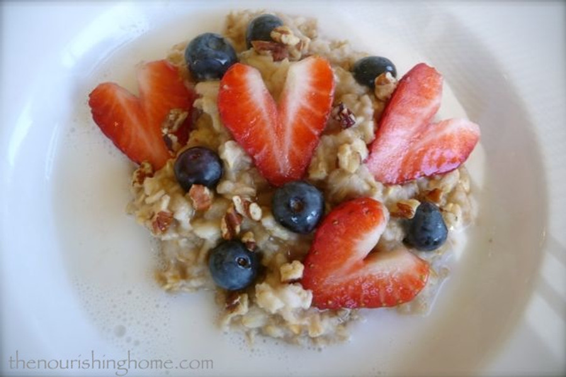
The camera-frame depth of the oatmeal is 23.2 centimeters.
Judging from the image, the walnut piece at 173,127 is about 1.2 centimeters long.
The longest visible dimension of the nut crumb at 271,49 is 1.1 centimeters.
